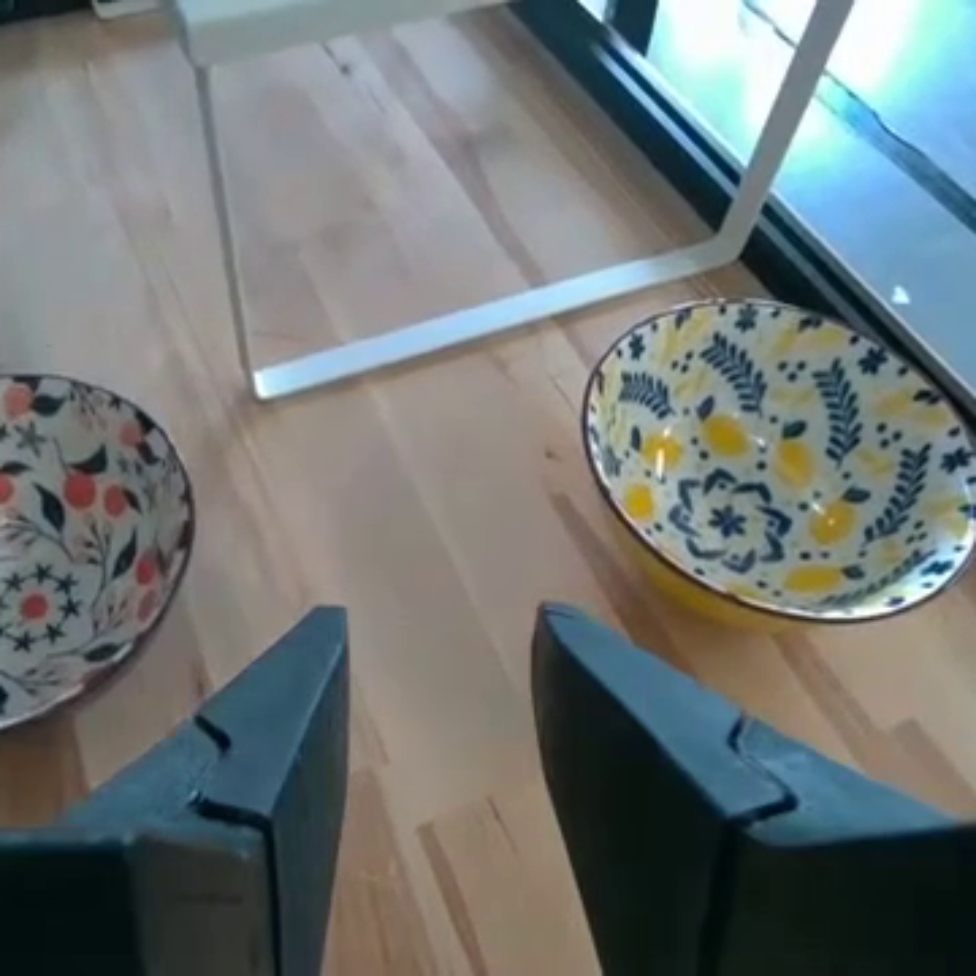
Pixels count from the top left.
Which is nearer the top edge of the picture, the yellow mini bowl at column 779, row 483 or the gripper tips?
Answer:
the yellow mini bowl at column 779, row 483
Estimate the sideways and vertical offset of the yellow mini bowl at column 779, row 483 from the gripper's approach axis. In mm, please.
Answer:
135 to the right / 52 down
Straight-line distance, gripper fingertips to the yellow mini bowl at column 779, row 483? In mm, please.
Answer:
244
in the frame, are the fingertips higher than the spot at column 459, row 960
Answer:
yes
